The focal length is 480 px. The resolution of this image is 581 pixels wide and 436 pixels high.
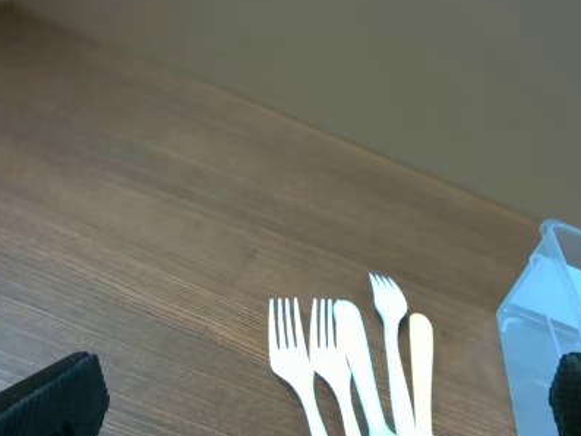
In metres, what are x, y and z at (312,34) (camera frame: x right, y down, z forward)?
(0.027, -0.220, 0.563)

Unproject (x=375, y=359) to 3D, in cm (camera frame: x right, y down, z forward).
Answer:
(6.0, 9.9, 33.3)

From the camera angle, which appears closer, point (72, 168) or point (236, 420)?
point (236, 420)

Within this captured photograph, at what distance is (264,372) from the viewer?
0.301 m

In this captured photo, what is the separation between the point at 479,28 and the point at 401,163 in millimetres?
186

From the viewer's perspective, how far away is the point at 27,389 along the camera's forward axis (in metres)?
0.079

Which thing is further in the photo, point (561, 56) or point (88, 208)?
point (561, 56)

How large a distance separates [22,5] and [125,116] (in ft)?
0.983

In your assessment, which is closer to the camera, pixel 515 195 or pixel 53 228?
pixel 53 228

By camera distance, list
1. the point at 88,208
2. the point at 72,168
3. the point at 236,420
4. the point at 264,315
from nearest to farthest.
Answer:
1. the point at 236,420
2. the point at 264,315
3. the point at 88,208
4. the point at 72,168

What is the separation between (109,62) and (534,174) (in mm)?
544

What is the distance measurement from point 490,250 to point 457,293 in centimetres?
10.7

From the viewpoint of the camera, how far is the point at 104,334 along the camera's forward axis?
29.2 centimetres

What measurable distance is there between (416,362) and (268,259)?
138 mm

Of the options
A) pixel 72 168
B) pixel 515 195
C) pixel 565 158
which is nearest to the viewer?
pixel 72 168

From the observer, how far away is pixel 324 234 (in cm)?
43.6

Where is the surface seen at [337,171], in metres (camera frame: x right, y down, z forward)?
(0.054, -0.053, 0.541)

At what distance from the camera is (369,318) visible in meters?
0.365

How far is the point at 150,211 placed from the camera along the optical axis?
1.289 ft

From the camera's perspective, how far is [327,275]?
391 mm

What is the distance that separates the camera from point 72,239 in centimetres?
34.6

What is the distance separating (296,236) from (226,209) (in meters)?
0.066

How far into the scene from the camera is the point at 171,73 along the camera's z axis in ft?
2.047
